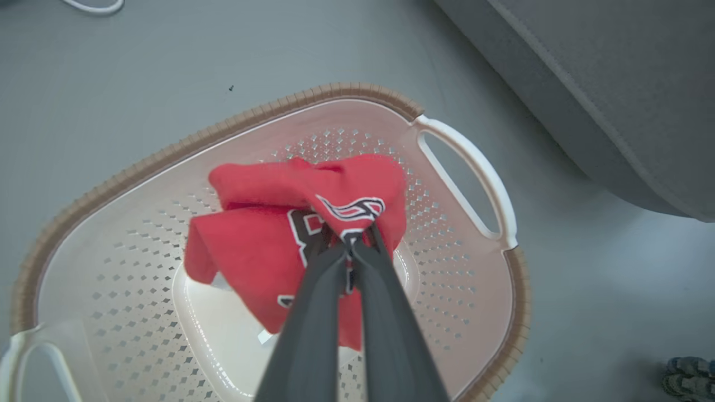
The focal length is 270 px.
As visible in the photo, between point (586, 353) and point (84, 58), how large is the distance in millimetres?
766

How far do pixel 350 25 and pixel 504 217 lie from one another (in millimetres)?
377

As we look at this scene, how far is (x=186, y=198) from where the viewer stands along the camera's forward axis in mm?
221

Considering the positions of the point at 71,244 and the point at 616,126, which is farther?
the point at 616,126

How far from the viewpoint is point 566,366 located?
1.051ft

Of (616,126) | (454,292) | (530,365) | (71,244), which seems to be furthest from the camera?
(530,365)

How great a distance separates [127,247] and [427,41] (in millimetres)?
456

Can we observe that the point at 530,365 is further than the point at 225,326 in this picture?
Yes

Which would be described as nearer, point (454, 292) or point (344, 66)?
point (454, 292)

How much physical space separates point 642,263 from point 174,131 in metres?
0.656

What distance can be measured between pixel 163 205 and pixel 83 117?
25.4 cm

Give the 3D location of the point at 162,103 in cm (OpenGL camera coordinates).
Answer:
(-25.5, 11.7, -34.7)

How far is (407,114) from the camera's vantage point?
20.6cm

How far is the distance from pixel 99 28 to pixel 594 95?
625 mm

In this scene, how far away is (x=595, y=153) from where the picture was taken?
0.295 meters

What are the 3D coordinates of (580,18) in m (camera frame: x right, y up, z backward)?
(0.200, 0.158, -0.235)

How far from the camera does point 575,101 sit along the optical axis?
0.279 m

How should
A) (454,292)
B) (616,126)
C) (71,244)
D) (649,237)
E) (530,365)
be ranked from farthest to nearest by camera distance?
(649,237)
(530,365)
(616,126)
(454,292)
(71,244)

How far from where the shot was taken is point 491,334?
0.585 ft

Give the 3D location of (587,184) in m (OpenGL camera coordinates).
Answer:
(0.330, 0.013, -0.383)

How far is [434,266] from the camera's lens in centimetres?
26.3

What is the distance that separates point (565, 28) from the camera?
249 millimetres

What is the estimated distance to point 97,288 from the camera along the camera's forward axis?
18.9cm
